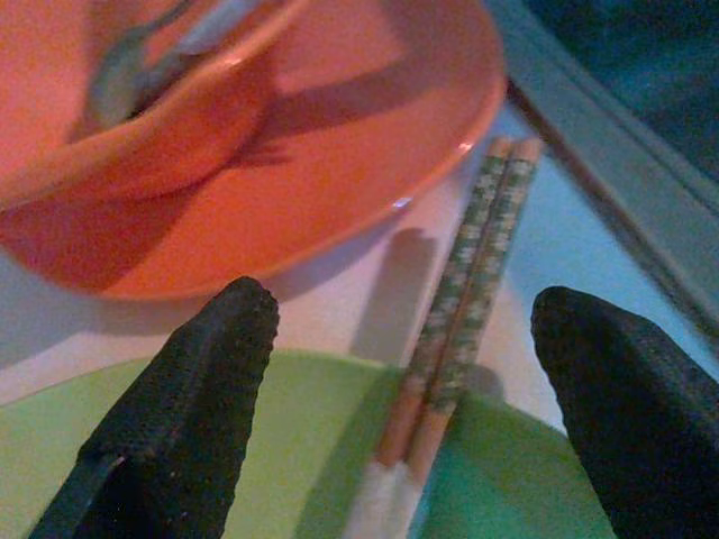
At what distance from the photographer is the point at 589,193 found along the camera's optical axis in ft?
0.461

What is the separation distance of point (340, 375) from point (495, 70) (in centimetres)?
10.9

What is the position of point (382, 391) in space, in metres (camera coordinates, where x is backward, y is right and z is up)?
(-0.113, 0.004, -0.030)

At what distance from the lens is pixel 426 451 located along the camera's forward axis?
0.099 meters

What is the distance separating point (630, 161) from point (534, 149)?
0.156ft

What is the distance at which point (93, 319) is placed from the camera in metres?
0.159

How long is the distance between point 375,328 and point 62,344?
113mm

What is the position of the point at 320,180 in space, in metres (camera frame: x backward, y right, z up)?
(-0.158, -0.016, 0.032)

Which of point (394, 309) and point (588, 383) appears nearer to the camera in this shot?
point (588, 383)

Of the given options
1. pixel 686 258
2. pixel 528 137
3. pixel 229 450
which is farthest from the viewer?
pixel 528 137

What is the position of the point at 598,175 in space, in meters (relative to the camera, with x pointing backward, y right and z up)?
(-0.143, 0.074, 0.031)

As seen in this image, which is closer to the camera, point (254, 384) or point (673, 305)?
point (254, 384)

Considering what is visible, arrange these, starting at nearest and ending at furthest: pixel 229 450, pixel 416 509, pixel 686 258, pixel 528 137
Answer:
1. pixel 229 450
2. pixel 416 509
3. pixel 686 258
4. pixel 528 137

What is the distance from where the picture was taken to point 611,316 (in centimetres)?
7.7

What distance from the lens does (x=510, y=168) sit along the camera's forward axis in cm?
11.9

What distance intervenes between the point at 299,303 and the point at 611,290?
0.298 feet

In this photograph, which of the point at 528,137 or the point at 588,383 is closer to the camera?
the point at 588,383

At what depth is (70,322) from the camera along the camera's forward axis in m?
0.162

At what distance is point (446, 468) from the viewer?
0.103m

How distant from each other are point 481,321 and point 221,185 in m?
0.114

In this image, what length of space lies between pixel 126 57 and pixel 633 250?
0.193 metres

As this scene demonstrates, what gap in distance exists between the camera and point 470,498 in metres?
0.100

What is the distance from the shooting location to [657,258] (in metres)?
0.124
